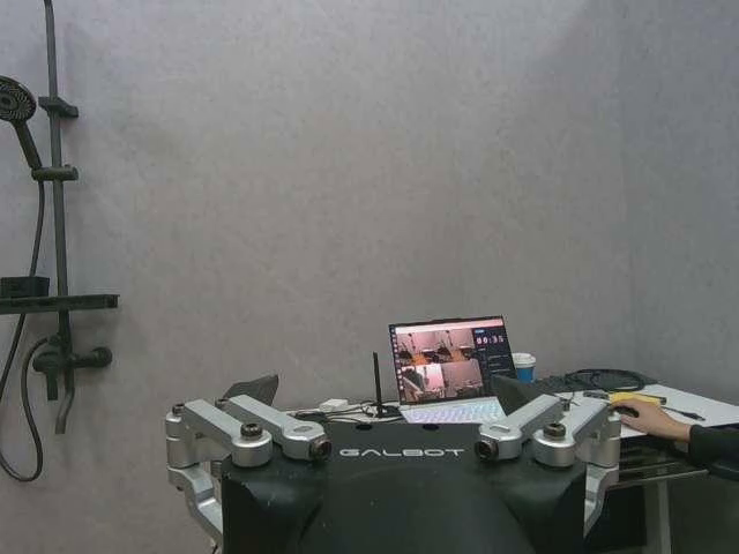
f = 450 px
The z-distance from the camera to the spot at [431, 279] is one hundred forty-nine centimetres.
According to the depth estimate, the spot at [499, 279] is one hundred fifty-three centimetres from the camera.
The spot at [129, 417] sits one hundred thirty-four centimetres from the camera.
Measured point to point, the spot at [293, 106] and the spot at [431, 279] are seventy-one centimetres apart.
